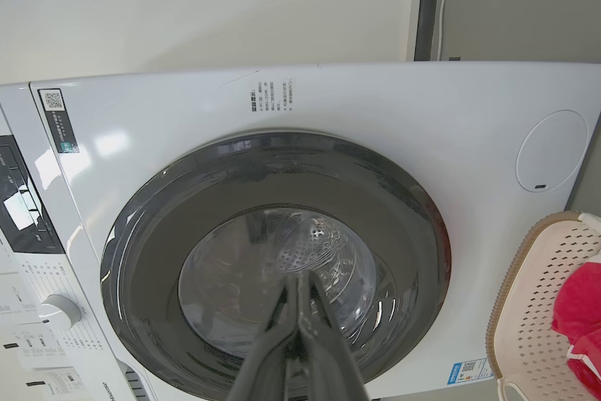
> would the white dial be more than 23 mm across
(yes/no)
yes
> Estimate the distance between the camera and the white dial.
about 458 mm
